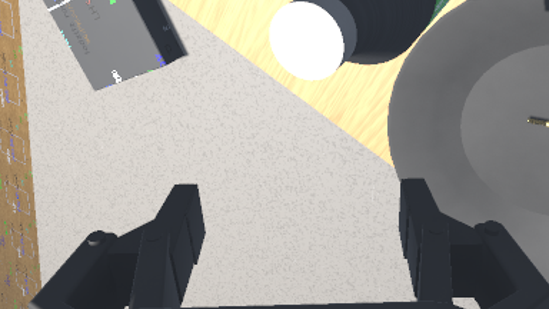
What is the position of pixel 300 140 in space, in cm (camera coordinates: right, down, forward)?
(2.2, -1.1, 46.3)

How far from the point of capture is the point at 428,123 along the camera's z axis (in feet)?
1.253

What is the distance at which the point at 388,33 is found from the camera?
22.0 centimetres

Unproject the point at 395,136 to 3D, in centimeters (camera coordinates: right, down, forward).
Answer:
(8.6, -1.3, 38.8)

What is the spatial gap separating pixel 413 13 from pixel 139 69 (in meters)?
0.305

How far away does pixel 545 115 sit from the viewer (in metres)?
0.346

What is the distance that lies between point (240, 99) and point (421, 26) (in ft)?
0.846

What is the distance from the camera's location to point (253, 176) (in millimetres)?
510

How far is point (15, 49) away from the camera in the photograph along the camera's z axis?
2.106 m

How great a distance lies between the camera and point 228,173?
0.524m

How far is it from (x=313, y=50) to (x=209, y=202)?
375 mm

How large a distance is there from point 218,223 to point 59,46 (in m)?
0.228

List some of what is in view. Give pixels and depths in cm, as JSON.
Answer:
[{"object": "bolt", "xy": [548, 123], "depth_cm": 34.3}]

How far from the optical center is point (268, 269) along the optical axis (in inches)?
22.23

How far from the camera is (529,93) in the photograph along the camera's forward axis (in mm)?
344
